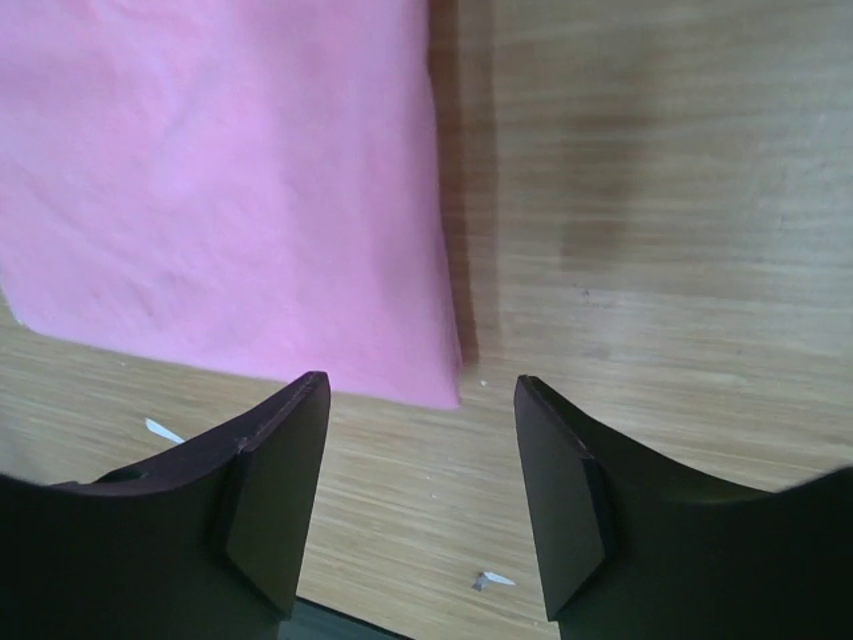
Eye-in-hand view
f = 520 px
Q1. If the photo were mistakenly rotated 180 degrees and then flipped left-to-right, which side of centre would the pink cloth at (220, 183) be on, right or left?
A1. left

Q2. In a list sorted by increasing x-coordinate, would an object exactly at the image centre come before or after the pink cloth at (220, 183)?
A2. after

